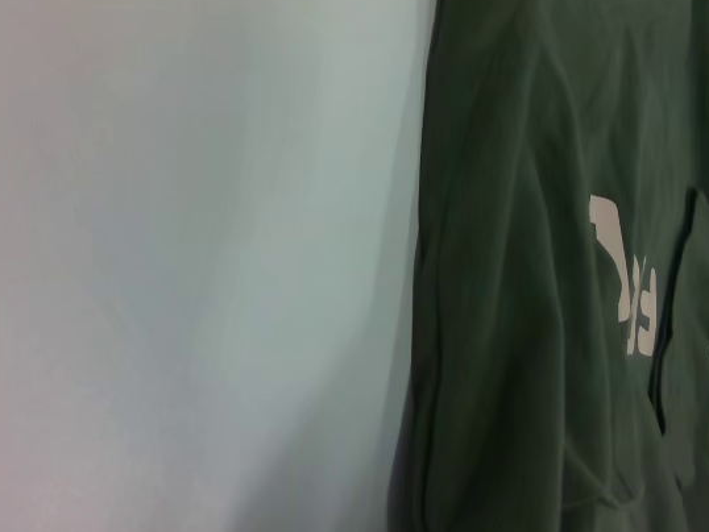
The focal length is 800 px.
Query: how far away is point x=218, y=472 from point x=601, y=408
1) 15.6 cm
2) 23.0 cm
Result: 1)
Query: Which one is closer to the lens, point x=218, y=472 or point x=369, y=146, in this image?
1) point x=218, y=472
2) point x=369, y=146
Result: 1)
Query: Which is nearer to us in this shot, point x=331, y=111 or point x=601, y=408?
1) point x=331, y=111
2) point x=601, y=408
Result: 1)
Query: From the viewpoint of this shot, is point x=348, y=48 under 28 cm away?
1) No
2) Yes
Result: 2)
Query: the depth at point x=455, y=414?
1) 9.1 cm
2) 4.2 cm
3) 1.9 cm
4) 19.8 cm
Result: 4)
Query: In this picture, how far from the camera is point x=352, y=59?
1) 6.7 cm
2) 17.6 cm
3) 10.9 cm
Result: 2)
